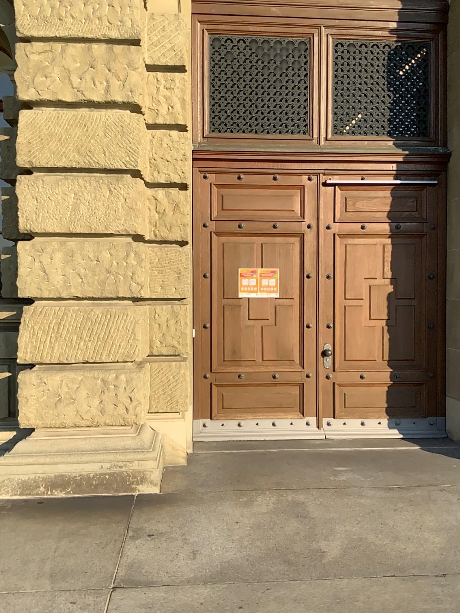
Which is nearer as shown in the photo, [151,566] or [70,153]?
[151,566]

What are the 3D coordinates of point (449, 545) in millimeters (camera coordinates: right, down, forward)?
(1325, 1442, 3440)

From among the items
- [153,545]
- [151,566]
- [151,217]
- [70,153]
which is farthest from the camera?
[151,217]

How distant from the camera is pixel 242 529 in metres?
3.64

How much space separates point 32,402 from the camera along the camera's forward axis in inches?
177

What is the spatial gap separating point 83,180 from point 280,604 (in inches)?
129

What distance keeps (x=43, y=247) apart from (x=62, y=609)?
2618 mm

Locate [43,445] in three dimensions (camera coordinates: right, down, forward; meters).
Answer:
(-1.41, 1.06, 4.35)

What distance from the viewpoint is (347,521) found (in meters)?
3.78

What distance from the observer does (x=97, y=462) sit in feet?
13.8

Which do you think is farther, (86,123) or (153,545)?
(86,123)

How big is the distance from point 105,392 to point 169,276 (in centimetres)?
111

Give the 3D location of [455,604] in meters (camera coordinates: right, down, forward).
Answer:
(1.11, 1.47, 2.81)

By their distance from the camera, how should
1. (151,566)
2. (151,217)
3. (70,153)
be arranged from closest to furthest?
(151,566), (70,153), (151,217)

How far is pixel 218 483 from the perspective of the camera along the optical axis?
4.56 m

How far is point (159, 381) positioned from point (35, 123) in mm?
2275

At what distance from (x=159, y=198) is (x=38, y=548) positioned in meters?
2.86

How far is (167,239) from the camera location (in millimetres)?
4939

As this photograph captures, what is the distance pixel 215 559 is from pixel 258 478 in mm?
1492

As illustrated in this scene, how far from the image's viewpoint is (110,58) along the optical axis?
177 inches

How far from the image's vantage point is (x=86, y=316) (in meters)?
4.49

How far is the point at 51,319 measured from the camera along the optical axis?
4446 millimetres
